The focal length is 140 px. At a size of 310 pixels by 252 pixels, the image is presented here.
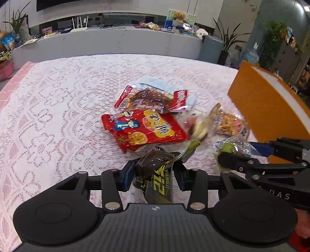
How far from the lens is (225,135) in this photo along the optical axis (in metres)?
0.26

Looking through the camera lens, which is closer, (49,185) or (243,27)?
(49,185)

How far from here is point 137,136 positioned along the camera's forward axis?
198 millimetres

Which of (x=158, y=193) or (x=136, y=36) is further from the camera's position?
(x=136, y=36)

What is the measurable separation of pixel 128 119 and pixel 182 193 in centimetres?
13.3

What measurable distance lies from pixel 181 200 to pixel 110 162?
4.34 inches

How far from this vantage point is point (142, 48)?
1.42m

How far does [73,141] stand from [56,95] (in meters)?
0.15

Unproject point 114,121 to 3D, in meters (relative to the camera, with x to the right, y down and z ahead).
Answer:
(-0.062, -0.014, 0.211)

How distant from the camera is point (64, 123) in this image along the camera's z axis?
0.22 metres

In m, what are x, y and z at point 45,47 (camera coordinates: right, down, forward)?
(-1.227, -0.938, 1.050)

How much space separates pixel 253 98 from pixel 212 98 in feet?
0.35

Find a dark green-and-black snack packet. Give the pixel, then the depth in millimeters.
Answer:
(156,174), 114 millimeters

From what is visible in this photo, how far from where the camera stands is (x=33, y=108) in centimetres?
23.2

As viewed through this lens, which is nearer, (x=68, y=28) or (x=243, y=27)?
(x=68, y=28)

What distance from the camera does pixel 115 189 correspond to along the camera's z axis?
0.07 m

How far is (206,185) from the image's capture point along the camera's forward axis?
0.08 m

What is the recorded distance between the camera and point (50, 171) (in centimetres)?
16.3
